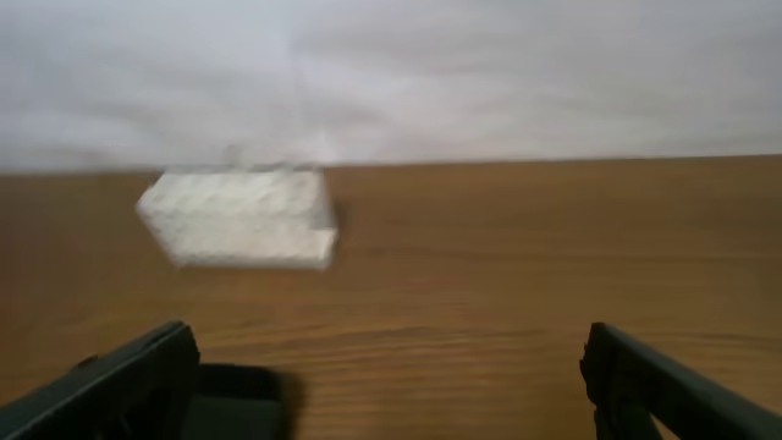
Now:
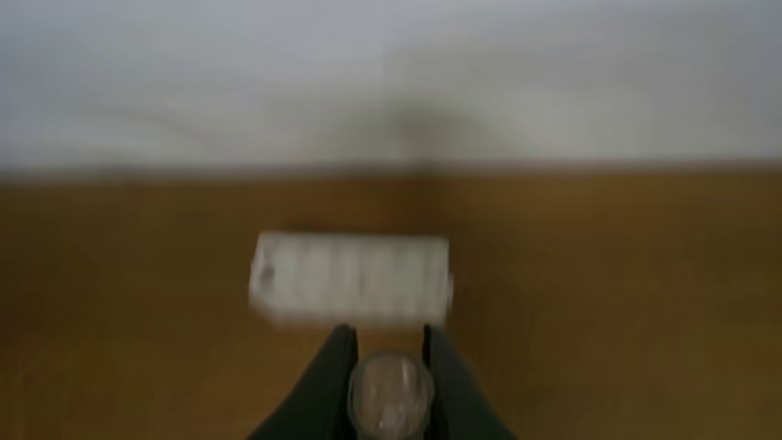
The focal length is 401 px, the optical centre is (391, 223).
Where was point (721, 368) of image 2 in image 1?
[613, 307]
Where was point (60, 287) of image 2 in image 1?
[7, 238]
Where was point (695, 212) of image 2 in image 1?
[599, 186]
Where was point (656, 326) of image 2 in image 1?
[548, 271]
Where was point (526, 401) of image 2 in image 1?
[398, 331]
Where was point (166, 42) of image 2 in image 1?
[128, 20]
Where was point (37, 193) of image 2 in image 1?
[25, 178]
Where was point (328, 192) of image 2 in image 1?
hidden
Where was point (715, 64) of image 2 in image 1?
[559, 27]
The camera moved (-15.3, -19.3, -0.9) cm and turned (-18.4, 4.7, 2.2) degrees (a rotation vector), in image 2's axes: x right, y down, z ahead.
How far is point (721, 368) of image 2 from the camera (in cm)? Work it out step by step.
Same point in image 1: (613, 307)
Lens distortion: small
With the camera's turn undone = (613, 307) rotated by (18.4, -4.7, -2.2) degrees = (570, 169)
Disparity in y = 169 - 368 = -199 px
Pixels from centre = 169 - 223 = -54 px
Depth = (focal length × move down - pixels from centre × move ahead) / disparity = (401 × (-19.3) - (-54) × (-0.9)) / (-199) = (-7739.3 - 48.6) / (-199) = -7787.9 / (-199) = 39.1 cm
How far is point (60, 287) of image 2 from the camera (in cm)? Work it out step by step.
Same point in image 1: (7, 238)
Lens distortion: small
With the camera's turn undone = (7, 238) rotated by (18.4, -4.7, -2.2) degrees = (-79, 119)
Disparity in y = 119 - 287 = -168 px
Pixels from centre = 119 - 223 = -104 px
Depth = (focal length × move down - pixels from centre × move ahead) / disparity = (401 × (-19.3) - (-104) × (-0.9)) / (-168) = (-7739.3 - 93.6) / (-168) = -7832.9 / (-168) = 46.6 cm
